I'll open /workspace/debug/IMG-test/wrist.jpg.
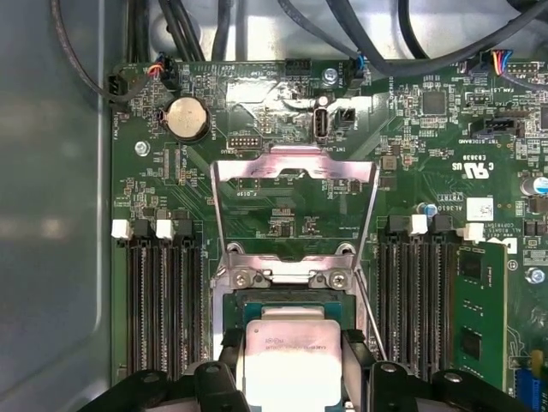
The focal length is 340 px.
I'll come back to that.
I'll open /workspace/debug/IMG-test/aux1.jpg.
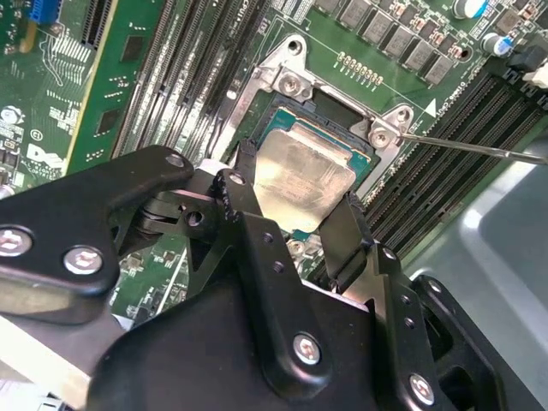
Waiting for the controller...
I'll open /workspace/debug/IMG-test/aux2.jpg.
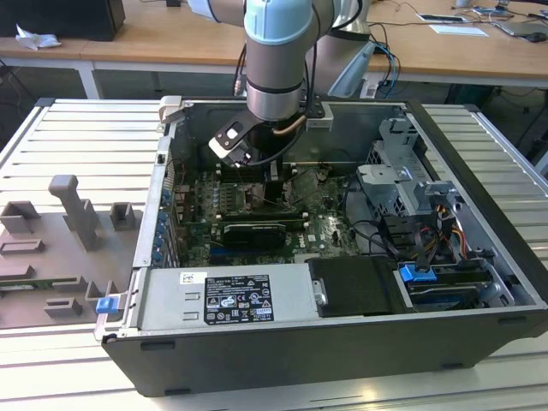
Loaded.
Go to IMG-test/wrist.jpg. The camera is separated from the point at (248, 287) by 16.4 centimeters.
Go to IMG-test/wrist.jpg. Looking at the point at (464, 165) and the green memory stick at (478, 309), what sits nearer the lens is the green memory stick at (478, 309).
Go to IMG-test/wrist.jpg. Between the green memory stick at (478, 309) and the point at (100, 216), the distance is 17.8 centimeters.
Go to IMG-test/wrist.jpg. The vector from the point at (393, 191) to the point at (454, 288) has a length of 5.3 centimeters.
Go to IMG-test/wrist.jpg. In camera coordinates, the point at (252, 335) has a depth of 15.3 centimeters.
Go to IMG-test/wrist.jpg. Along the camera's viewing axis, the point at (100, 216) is 16.6 centimeters out.
